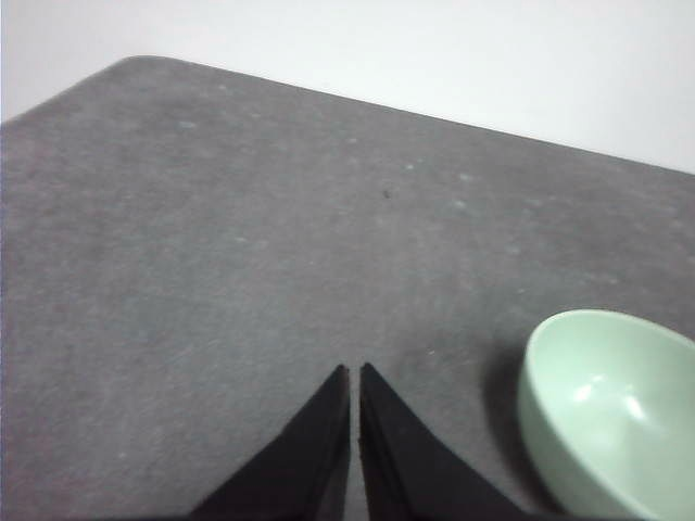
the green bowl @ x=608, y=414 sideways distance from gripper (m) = 0.148 to the right
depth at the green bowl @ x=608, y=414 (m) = 0.291
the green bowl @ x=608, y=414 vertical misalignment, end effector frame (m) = 0.115 down
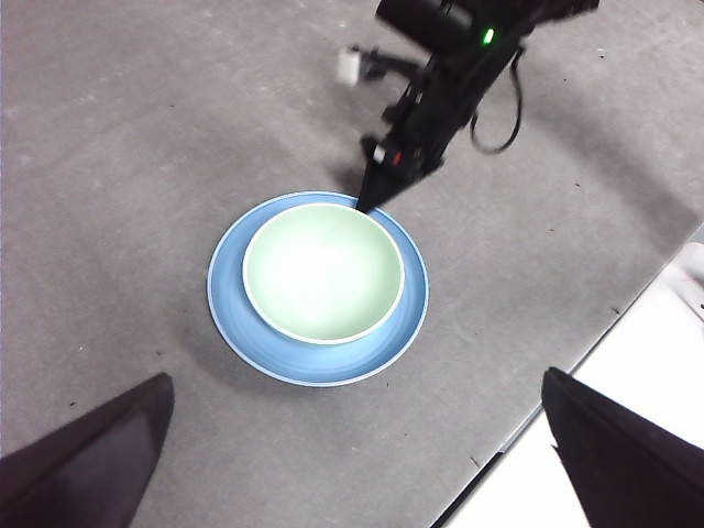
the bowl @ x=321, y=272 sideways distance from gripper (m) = 0.038 to the left
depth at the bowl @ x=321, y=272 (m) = 0.475
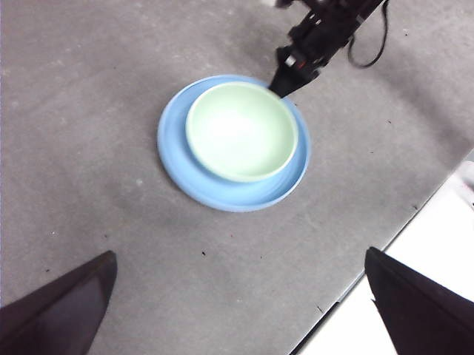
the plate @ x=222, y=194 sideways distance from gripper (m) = 0.027 to the left
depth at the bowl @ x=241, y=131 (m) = 0.488
